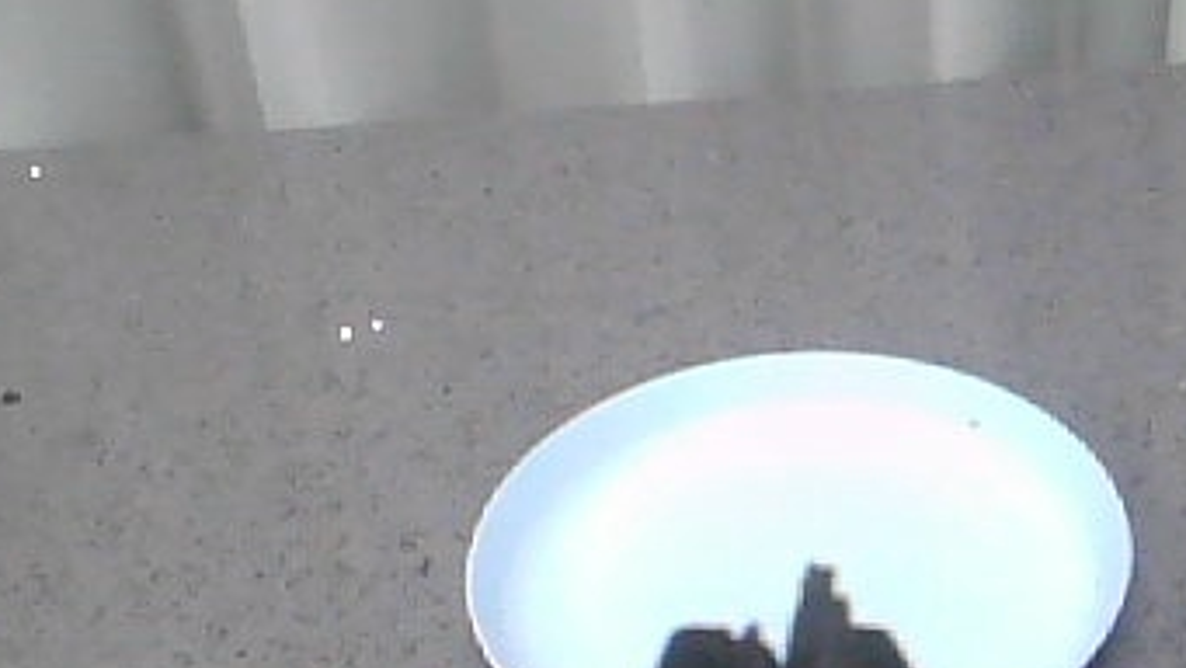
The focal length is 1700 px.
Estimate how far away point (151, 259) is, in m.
0.676
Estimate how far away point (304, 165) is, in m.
0.740
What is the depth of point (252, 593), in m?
0.504
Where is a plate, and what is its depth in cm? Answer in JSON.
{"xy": [683, 506], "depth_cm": 52.2}
